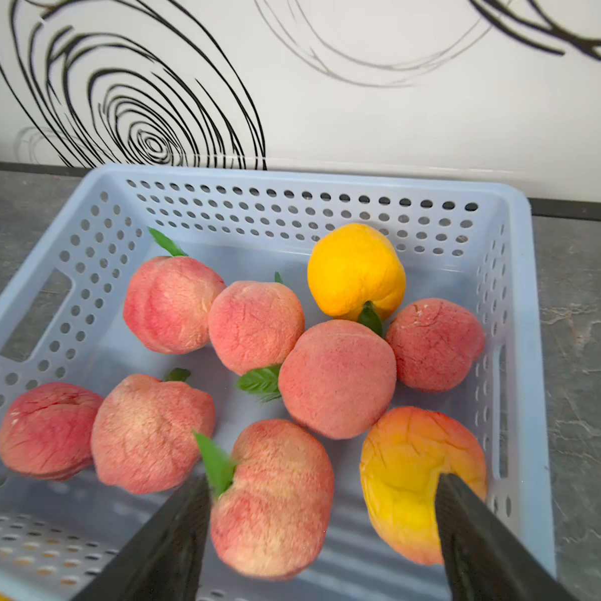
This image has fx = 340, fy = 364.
With respect to the pale blue perforated basket near [24, 535], the orange peach near [338, 372] is positioned to the right in the frame.
Toward the orange-red peach near [174, 286], the pale blue perforated basket near [24, 535] must move in the image in this vertical direction: up.
In this picture, the orange peach near [338, 372] is positioned, with respect to the orange-red peach near [174, 286], to the right.
The horizontal direction the pink peach near [151, 416] must move in the image to reach the pale blue perforated basket near [24, 535] is left.
In image terms, the vertical direction the pink peach near [151, 416] must move to reach the pale blue perforated basket near [24, 535] is down.
The answer for where the pale blue perforated basket near [24, 535] is vertically in the image relative to the orange peach near [338, 372] is down.
